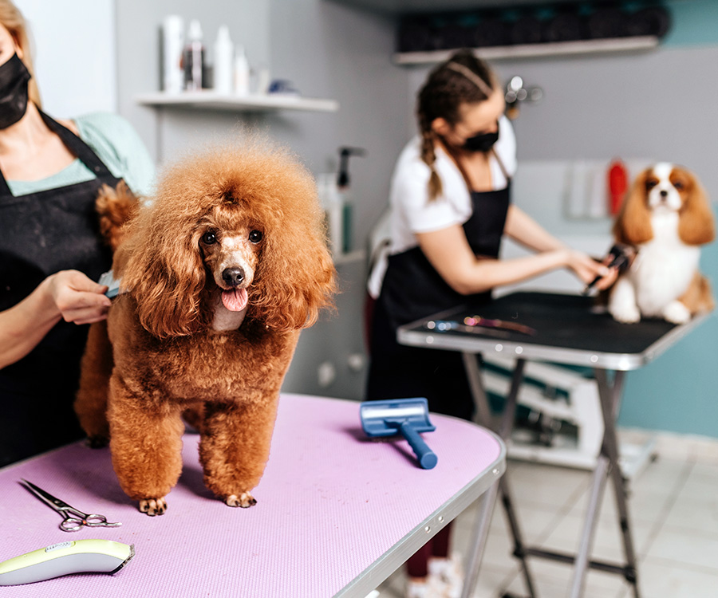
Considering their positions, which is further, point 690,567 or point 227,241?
point 690,567

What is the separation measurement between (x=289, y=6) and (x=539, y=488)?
2.08m

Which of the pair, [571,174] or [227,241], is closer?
[227,241]

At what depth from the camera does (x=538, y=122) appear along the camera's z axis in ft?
11.1

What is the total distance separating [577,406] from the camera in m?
3.07

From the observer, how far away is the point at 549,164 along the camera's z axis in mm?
3375

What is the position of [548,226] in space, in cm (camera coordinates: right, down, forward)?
(85, -33, 341)

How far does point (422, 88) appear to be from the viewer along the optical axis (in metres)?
2.04

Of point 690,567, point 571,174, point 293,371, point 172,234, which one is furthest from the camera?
point 571,174

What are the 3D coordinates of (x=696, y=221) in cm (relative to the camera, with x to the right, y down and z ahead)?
(92, -21, 206)

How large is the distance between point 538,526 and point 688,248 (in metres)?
1.14

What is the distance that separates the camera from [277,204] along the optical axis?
2.77ft

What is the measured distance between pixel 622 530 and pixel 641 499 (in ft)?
3.32

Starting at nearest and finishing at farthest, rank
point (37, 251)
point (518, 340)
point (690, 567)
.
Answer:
point (37, 251) → point (518, 340) → point (690, 567)

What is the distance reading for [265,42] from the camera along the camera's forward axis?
8.68 feet

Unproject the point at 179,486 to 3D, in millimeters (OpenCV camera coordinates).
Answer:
(-248, 259, 1041)

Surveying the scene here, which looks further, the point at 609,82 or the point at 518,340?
the point at 609,82

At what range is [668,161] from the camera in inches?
125

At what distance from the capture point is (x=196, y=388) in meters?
0.90

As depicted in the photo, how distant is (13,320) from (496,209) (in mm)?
1332

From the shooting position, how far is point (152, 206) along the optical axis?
2.81 feet

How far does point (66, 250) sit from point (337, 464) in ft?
1.79

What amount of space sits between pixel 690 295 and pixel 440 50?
1800mm
